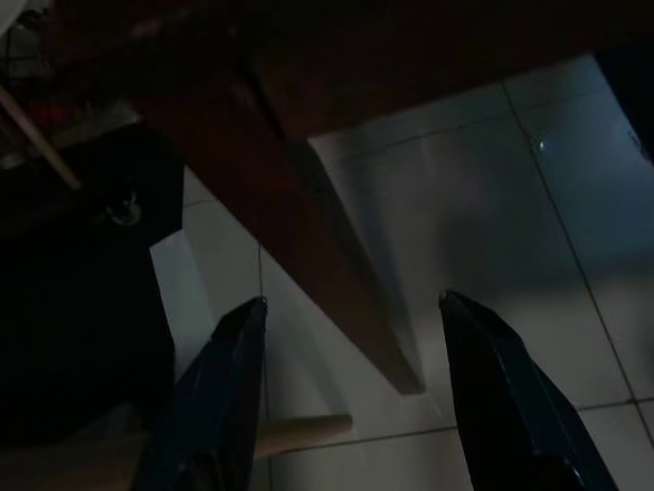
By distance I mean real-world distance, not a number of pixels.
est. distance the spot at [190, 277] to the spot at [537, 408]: 37.5 inches
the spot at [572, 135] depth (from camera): 33.4 inches
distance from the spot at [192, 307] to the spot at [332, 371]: 13.1 inches
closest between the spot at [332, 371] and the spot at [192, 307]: the spot at [332, 371]
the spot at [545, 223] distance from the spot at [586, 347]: 8.8 inches
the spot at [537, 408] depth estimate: 2.8 inches
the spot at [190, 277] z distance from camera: 38.1 inches
